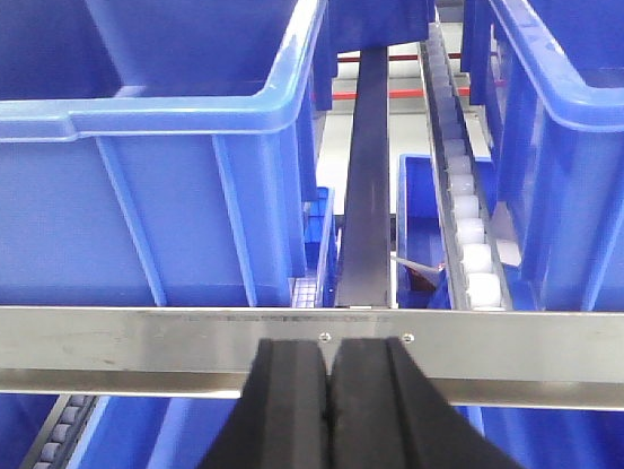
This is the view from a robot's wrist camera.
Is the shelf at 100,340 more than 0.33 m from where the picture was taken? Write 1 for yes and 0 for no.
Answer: 1
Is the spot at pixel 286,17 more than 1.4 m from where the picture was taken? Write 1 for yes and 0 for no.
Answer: 0
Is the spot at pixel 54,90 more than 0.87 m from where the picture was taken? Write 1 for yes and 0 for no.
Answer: 0
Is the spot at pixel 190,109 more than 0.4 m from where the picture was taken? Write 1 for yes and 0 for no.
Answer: 0
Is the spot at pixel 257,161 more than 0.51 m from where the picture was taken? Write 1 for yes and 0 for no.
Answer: 0
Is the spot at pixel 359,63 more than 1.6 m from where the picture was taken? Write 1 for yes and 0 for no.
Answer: 0
